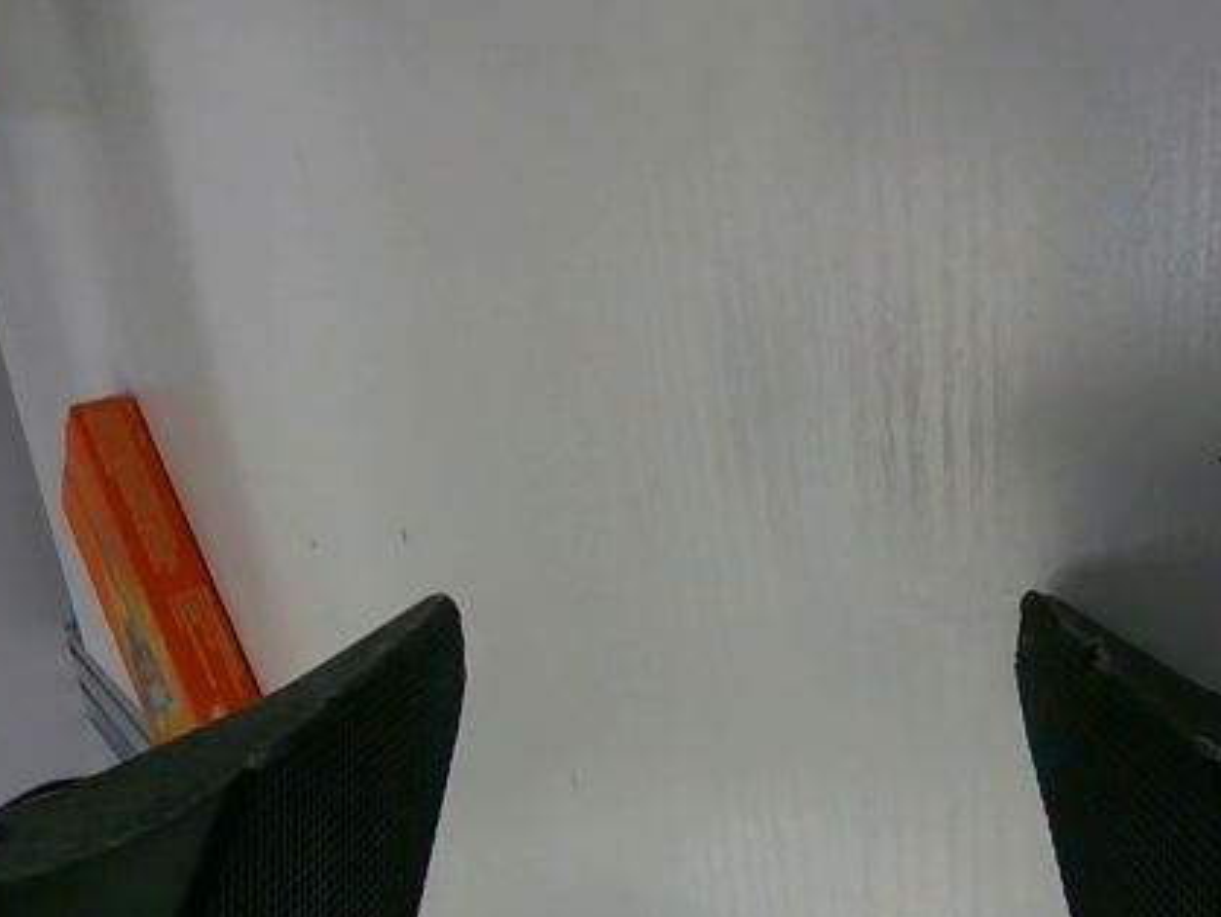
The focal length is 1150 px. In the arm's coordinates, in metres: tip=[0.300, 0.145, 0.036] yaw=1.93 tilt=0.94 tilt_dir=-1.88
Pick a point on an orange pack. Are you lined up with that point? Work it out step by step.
Orange pack: pixel (150, 573)
Going straight down, the gripper lands at: (895, 558)
Gap right in the picture ~ -0.368 m
Gap up in the picture ~ -0.120 m
Picture right, in the arm's axes = (cos(yaw), sin(yaw)) = (cos(1.93), sin(1.93)) = (-0.352, 0.936)
Picture up, in the arm's axes = (-sin(yaw), cos(yaw)) = (-0.936, -0.352)
Move = gap right * picture right + gap up * picture up = -0.368 * (-0.352, 0.936) + (-0.120) * (-0.936, -0.352) = (0.242, -0.302) m
Target = tip + move = (0.300, 0.145) + (0.242, -0.302) = (0.542, -0.157) m
Length of the move = sqrt(0.242**2 + (-0.302)**2) = 0.387 m
Lined up (within 0.02 m)? 0.387 >= 0.02, so no
